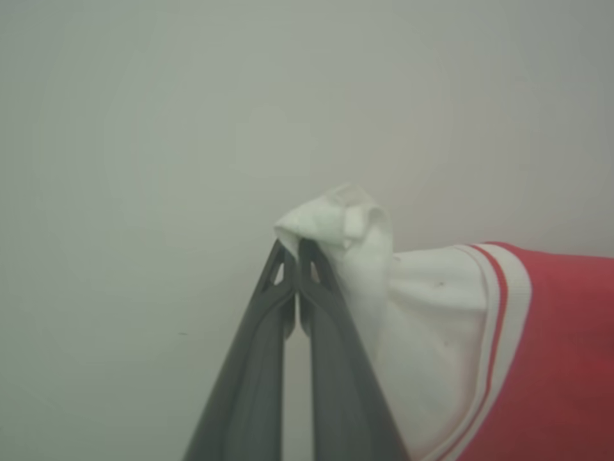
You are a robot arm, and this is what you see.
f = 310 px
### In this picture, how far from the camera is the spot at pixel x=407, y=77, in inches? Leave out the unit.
9.5

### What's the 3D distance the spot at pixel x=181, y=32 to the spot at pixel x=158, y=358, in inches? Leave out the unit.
11.1

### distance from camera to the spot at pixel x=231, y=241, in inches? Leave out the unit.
11.1

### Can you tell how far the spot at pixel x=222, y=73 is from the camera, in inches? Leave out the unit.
9.3

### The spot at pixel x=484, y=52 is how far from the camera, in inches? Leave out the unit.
9.2

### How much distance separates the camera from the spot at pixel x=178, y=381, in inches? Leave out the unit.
12.0

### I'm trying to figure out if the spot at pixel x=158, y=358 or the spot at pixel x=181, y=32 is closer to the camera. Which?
spot at pixel x=181, y=32

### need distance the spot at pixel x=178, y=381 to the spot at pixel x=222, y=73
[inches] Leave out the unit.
11.1

